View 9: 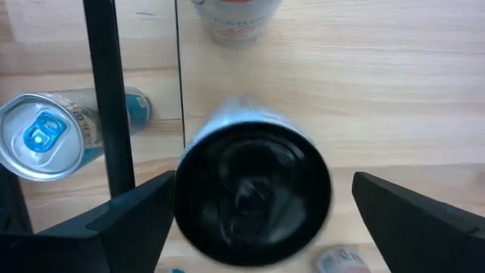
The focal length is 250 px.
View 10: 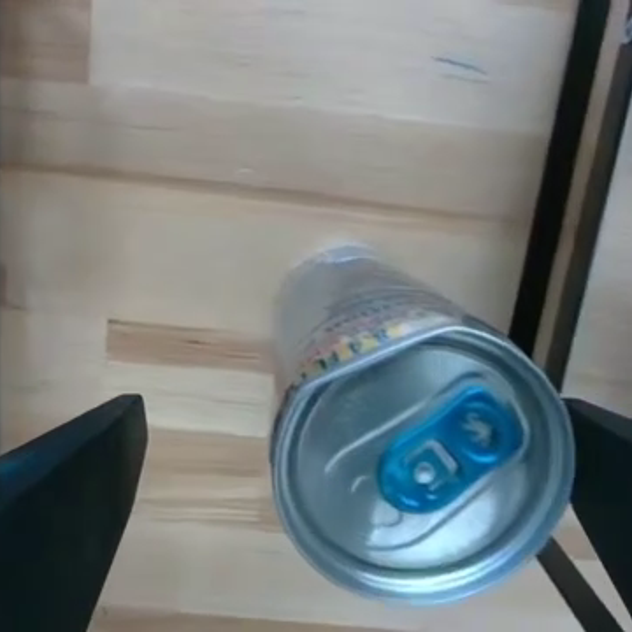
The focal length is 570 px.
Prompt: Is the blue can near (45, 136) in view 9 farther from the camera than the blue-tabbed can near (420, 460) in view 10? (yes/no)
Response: Yes.

